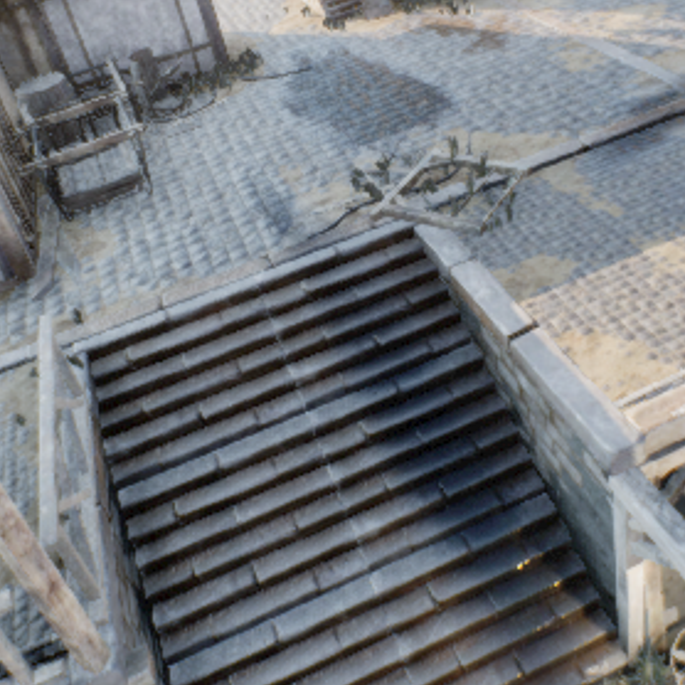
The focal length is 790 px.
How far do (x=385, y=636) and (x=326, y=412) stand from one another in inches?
94.6

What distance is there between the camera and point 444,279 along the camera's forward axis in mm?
9954

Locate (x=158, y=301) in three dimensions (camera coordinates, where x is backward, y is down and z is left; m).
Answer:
(-9.94, -0.57, 2.31)

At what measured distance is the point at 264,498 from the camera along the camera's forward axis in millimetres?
9392

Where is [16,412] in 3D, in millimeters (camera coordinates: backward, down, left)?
(-9069, 718, 3665)

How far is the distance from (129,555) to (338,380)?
296 cm

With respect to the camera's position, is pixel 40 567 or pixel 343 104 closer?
pixel 40 567

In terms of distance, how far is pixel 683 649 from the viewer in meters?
9.17

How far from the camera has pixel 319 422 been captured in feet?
31.3

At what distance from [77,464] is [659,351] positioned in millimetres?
5867

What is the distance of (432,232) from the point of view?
996 centimetres

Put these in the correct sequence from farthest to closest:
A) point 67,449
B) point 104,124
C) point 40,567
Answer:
point 104,124 → point 67,449 → point 40,567

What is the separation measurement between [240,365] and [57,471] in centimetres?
302

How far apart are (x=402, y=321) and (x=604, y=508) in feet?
10.5

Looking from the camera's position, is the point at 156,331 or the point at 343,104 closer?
the point at 156,331

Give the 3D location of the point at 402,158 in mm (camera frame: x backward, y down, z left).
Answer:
(-11286, -2727, -885)

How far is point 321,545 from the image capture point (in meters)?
9.27

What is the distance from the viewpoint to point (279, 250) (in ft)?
33.6

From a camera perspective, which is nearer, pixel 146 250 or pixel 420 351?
pixel 420 351

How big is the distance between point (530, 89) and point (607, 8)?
3395 millimetres

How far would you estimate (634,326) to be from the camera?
8.16 meters

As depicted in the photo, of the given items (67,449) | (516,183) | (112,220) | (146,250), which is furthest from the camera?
(112,220)

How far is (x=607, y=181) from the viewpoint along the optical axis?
1004 cm
